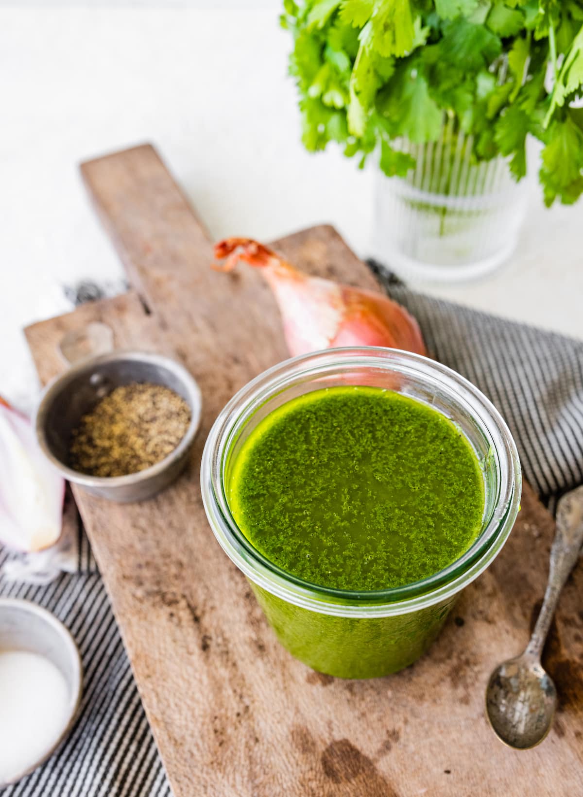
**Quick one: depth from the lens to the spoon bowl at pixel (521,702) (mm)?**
The z-distance from the camera to the spoon bowl at pixel (521,702) is 391 mm.

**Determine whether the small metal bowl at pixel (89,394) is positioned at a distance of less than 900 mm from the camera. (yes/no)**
Yes.

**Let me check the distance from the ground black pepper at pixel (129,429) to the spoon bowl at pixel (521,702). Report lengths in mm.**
The spoon bowl at pixel (521,702) lies at a distance from the ground black pepper at pixel (129,429) of about 188 mm.

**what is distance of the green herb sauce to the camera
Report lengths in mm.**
From the lens, the green herb sauce is about 370 mm away.

